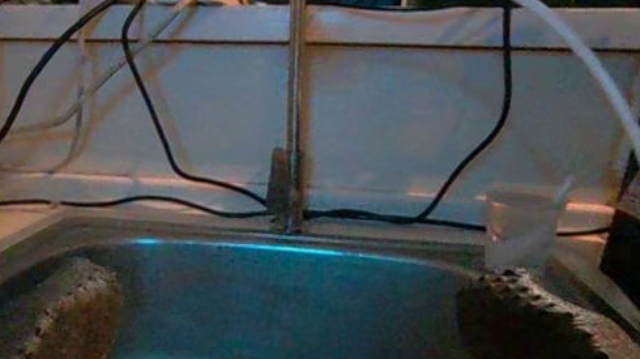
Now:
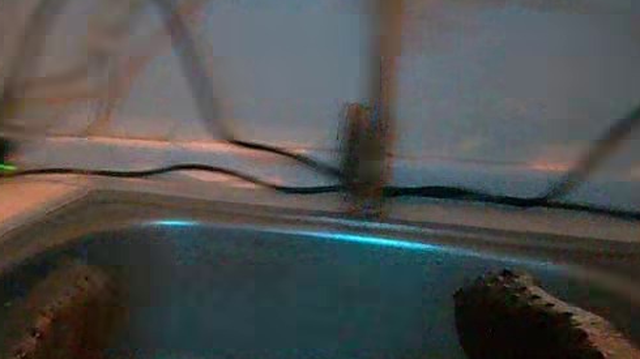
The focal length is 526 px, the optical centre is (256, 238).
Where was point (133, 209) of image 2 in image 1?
[106, 231]
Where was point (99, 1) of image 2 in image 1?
[73, 65]
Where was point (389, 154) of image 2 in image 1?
[305, 185]
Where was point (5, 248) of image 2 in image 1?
[8, 262]
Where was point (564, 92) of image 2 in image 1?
[427, 139]
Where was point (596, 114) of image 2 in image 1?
[449, 155]
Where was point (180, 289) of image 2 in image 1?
[147, 294]
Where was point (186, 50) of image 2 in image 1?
[145, 104]
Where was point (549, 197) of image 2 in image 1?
[421, 216]
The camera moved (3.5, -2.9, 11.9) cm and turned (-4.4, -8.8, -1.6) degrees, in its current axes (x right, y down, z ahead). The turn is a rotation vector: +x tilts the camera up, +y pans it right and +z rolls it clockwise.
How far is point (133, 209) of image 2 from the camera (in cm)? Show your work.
Same point in image 1: (106, 231)
Lens distortion: small
With the camera's turn undone = (106, 231) rotated by (4.4, 8.8, 1.6) degrees = (191, 188)
Parallax in x = 191 - 133 = 58 px
Pixels from centre = 191 - 256 = -65 px
Depth = (focal length * move right - pixels from centre * move ahead) / parallax = (526 * 3.5 - (-65) * 11.9) / 58 = (1841 - (-773.5)) / 58 = 2614.5 / 58 = 45.1 cm
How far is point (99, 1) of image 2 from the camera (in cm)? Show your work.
Same point in image 1: (73, 65)
Lens distortion: small
With the camera's turn undone = (73, 65) rotated by (4.4, 8.8, 1.6) degrees = (161, 23)
Parallax in x = 161 - 99 = 62 px
Pixels from centre = 161 - 256 = -95 px
Depth = (focal length * move right - pixels from centre * move ahead) / parallax = (526 * 3.5 - (-95) * 11.9) / 62 = (1841 - (-1130.5)) / 62 = 2971.5 / 62 = 47.9 cm
